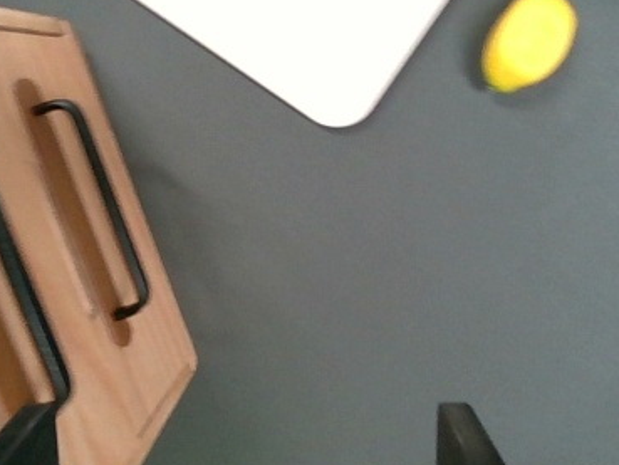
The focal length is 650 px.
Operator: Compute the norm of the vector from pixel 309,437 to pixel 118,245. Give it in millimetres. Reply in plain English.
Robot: Taking depth into account, pixel 309,437 and pixel 118,245 are 270 millimetres apart.
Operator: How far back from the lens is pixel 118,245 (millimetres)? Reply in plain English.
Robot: Looking through the camera, pixel 118,245 is about 515 millimetres away.
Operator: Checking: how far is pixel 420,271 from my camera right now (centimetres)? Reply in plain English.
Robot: Pixel 420,271 is at a depth of 58.5 centimetres.
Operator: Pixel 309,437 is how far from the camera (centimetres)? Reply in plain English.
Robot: Pixel 309,437 appears at a camera distance of 63.6 centimetres.
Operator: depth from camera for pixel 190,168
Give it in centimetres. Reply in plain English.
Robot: Pixel 190,168 sits 58.3 centimetres from the camera.
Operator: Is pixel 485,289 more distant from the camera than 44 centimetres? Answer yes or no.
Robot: yes
